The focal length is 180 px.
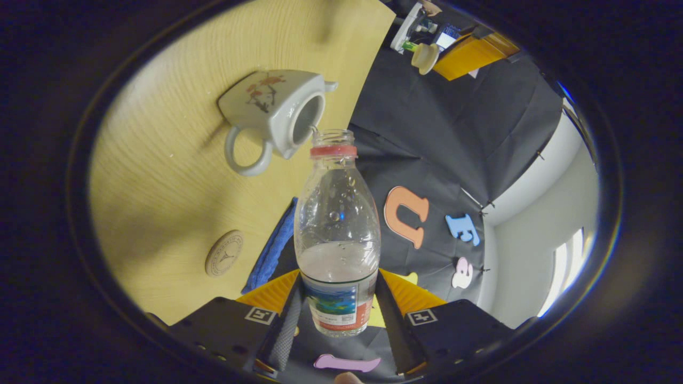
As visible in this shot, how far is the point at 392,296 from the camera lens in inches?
3.49

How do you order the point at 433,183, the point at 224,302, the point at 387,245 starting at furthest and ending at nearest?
the point at 433,183
the point at 387,245
the point at 224,302

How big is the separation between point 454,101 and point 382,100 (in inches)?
19.26

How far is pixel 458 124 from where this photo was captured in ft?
2.621

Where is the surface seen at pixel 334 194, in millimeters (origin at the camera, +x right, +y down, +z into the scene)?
(-5, -1, 103)

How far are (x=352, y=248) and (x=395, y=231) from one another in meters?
0.725

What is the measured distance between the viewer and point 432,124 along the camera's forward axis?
866 millimetres

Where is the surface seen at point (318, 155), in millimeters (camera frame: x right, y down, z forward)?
(-16, -30, 106)

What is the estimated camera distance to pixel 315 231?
10.1 centimetres

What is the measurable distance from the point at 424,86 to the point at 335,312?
1.156 meters

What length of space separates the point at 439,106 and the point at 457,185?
751 mm

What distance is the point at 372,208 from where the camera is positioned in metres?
0.113

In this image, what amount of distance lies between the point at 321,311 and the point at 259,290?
0.053 metres

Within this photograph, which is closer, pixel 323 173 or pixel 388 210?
pixel 323 173

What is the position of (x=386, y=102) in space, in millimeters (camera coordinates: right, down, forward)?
(255, -628, 847)

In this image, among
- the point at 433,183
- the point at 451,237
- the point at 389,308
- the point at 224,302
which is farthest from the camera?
the point at 433,183

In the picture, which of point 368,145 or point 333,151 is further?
point 368,145

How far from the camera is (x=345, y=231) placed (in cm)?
10.0

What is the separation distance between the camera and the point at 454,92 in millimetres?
733

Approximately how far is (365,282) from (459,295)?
114.5cm

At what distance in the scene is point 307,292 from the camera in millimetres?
111

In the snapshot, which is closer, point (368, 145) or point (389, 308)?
point (389, 308)

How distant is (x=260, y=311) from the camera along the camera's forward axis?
0.198ft
